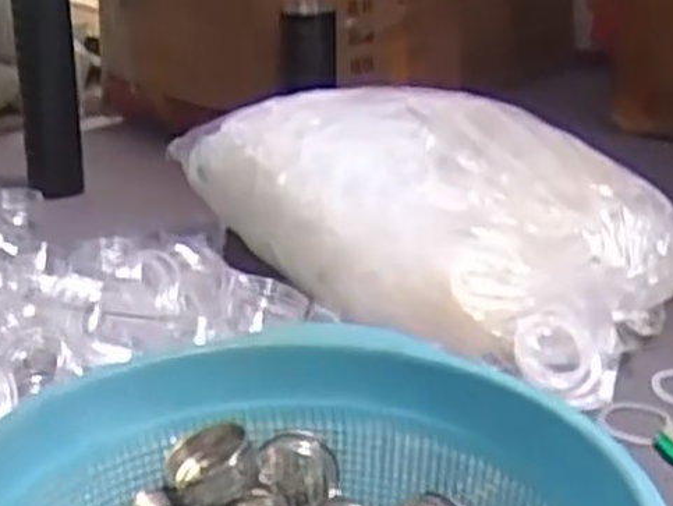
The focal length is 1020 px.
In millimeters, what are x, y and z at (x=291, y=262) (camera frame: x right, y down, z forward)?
(-39, 9, 902)

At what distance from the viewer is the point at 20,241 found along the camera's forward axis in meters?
0.893

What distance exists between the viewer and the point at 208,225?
1.103 m

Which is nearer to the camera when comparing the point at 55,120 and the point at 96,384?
the point at 96,384

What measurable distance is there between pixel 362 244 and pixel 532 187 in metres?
0.150

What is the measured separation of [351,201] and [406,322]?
0.135 meters

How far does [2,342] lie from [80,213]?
466 mm

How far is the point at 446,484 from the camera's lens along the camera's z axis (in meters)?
0.506

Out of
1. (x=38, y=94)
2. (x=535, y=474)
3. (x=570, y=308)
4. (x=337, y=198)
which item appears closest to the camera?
(x=535, y=474)

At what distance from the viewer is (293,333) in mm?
532

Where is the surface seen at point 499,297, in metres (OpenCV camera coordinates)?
(0.123, 0.033, 0.785)

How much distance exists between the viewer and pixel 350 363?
0.521 meters

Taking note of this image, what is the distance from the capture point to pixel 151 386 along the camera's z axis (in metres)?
0.508

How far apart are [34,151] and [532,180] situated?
680 millimetres

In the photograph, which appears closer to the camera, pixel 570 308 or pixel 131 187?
pixel 570 308

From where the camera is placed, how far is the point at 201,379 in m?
0.517

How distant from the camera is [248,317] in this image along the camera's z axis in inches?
29.96

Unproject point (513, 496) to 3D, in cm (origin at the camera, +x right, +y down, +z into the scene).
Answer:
(8.1, 11.2, 48.5)

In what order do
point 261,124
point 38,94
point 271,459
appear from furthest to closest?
point 38,94, point 261,124, point 271,459

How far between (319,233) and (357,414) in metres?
0.363

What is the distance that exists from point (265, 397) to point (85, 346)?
255 millimetres

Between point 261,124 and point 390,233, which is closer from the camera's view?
point 390,233

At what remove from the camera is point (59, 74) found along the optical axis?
48.38 inches
